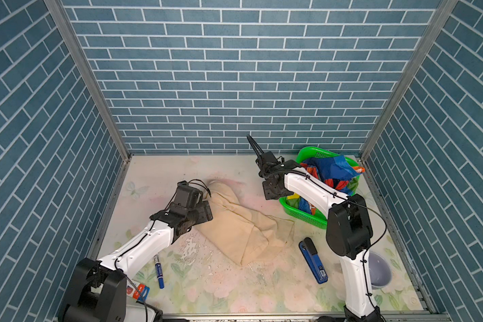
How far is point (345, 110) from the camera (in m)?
1.090
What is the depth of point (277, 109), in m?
1.085
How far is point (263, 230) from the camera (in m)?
0.947
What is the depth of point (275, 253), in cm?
90.3
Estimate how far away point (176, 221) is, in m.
0.625
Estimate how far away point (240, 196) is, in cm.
110.1
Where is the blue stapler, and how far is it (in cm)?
(308, 249), 88.0 cm
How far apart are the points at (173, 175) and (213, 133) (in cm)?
27.3
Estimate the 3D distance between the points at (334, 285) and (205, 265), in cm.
44.9
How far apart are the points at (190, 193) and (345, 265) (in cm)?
43.7
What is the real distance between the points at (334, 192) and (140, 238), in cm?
46.2
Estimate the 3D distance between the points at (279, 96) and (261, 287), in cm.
73.9
